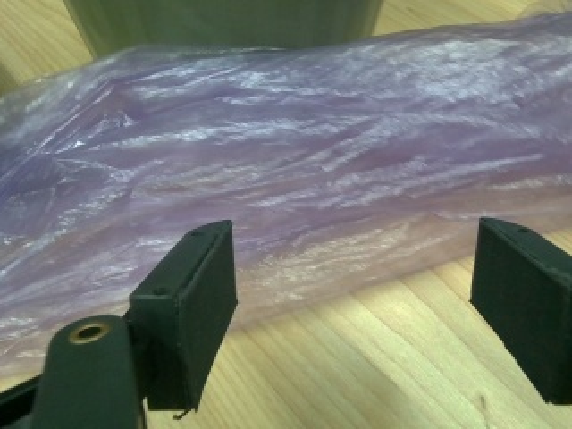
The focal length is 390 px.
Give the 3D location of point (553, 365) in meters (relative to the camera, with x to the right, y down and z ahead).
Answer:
(0.049, 0.028, 0.067)

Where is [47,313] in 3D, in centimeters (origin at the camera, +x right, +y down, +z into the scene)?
(-8.0, 3.3, 13.7)

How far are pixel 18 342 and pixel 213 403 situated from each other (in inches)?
2.61

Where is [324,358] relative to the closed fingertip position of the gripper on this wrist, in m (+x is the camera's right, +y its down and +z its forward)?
(-0.006, 0.042, 0.018)

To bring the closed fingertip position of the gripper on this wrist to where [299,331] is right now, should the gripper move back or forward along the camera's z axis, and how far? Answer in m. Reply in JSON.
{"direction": "forward", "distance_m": 0.023}

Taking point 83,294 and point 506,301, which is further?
point 83,294

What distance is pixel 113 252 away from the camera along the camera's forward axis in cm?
15.2

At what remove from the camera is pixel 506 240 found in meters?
0.081

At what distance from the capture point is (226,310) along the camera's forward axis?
0.091m

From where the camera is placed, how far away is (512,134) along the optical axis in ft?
0.608

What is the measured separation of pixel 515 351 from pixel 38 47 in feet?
0.879

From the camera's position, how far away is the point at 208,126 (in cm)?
19.4

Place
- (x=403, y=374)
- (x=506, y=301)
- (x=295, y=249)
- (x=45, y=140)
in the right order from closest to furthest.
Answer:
(x=506, y=301) < (x=403, y=374) < (x=295, y=249) < (x=45, y=140)

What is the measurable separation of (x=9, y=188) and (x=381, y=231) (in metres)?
0.154

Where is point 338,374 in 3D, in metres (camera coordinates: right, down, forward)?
(0.018, 0.052, 0.126)

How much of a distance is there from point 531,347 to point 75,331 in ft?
0.273

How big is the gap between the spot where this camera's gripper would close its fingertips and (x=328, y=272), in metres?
0.041

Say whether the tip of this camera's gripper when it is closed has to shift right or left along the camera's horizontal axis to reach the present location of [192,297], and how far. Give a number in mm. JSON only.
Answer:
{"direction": "left", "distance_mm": 36}

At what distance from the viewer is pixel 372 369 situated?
0.417 ft

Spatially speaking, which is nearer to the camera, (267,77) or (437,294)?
(437,294)

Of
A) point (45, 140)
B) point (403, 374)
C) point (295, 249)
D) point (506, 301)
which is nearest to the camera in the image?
point (506, 301)

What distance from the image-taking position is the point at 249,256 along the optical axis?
152 millimetres

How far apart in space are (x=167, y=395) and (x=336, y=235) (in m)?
0.100

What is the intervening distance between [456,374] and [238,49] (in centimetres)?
17.9

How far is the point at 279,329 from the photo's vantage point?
0.135 metres

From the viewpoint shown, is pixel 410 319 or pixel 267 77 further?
pixel 267 77

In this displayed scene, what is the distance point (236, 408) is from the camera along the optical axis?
0.393 feet
